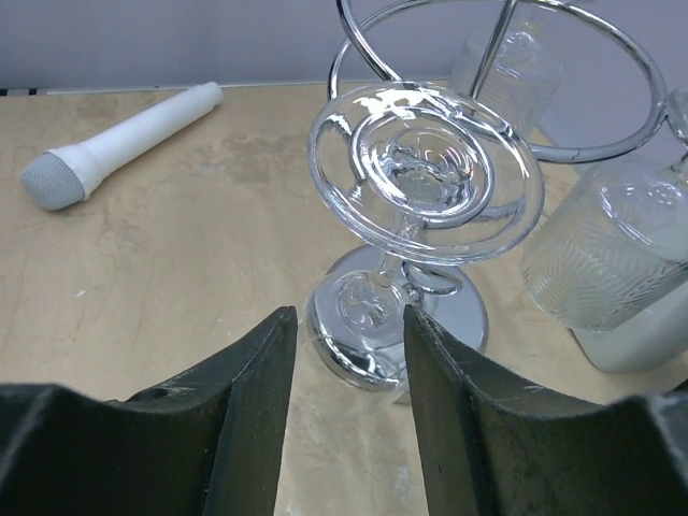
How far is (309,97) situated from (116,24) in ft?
0.784

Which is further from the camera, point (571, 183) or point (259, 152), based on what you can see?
point (571, 183)

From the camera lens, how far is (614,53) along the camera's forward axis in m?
0.505

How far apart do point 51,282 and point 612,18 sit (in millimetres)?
657

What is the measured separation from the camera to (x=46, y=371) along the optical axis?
296mm

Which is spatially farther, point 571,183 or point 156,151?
point 571,183

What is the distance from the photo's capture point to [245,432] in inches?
3.17

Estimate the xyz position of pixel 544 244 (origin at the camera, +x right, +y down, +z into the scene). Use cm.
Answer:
(10.4, -1.1, 22.9)

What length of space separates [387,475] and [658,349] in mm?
231

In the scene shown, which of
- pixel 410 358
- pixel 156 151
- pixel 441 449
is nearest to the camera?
pixel 441 449

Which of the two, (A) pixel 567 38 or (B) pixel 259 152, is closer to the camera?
(B) pixel 259 152

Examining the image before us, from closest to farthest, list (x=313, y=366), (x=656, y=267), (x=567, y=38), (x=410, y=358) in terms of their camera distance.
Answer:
(x=410, y=358) → (x=656, y=267) → (x=313, y=366) → (x=567, y=38)

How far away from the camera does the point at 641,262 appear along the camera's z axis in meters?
0.186

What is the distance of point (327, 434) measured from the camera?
11.72 inches

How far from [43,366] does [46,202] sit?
14.5cm

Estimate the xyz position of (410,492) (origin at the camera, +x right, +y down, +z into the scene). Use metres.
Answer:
(0.039, 0.153, 0.282)

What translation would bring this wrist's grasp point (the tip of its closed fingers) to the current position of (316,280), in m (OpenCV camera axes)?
(-0.030, -0.004, 0.227)

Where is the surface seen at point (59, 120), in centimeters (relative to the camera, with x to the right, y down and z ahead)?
(-31.8, -15.6, 45.3)

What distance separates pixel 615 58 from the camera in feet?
1.655

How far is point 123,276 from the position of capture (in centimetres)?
35.0

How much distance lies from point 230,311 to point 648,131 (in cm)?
29.6

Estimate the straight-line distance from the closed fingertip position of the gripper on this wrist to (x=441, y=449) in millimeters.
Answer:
69

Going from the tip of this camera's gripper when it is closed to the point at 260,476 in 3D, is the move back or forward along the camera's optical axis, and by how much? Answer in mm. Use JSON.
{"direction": "back", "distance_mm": 56}

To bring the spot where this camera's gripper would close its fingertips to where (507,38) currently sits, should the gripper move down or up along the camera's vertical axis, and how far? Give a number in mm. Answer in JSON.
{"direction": "up", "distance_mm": 157}

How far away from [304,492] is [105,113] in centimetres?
45.0

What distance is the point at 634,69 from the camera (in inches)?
19.10

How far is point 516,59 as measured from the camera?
0.257 meters
